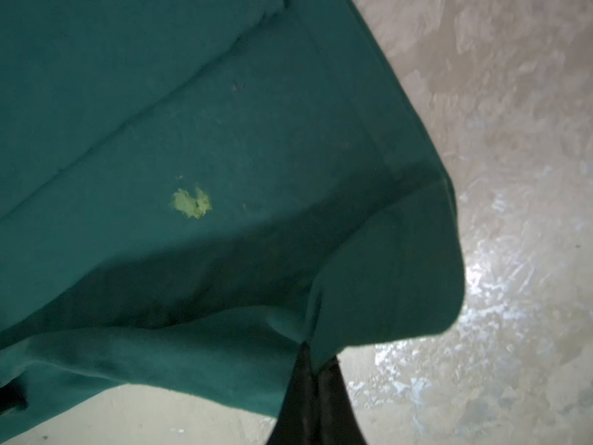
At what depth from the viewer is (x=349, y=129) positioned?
135 millimetres

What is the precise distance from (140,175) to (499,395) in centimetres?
25.9

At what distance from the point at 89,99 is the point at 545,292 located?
0.953ft

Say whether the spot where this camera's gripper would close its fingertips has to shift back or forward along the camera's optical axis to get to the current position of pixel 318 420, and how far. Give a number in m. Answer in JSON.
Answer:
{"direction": "back", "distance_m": 0.031}

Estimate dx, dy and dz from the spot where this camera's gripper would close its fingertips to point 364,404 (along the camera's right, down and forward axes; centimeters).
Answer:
(4.1, 6.8, 7.5)

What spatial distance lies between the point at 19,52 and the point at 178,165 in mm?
124

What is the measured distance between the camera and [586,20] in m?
0.099

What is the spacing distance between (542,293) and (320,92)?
15.6 centimetres

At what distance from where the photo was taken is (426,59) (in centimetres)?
11.9

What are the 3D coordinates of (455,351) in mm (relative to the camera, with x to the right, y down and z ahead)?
(96, 72, 144)

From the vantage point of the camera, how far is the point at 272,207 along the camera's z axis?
0.504 feet

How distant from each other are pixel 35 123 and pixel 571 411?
374 mm

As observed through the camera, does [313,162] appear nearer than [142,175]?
Yes

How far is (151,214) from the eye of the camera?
178mm

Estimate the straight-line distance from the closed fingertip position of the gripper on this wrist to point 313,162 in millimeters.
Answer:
95

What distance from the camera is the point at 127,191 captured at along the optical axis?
0.179 m

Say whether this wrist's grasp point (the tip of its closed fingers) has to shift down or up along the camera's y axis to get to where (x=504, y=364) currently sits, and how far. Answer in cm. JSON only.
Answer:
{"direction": "down", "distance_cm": 2.7}

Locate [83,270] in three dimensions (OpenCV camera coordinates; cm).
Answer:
(-16.4, 3.5, 20.6)

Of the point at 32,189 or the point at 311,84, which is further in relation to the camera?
the point at 32,189

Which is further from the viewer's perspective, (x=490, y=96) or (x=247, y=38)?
(x=247, y=38)

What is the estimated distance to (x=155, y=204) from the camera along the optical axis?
0.175 m

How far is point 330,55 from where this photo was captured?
130 millimetres

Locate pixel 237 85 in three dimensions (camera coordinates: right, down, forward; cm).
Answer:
(-3.3, -7.4, 14.5)

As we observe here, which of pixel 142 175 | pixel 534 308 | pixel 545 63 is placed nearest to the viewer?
pixel 545 63

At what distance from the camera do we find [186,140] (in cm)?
16.0

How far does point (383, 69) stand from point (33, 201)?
0.262 m

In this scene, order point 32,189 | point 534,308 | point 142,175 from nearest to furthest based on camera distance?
point 534,308, point 142,175, point 32,189
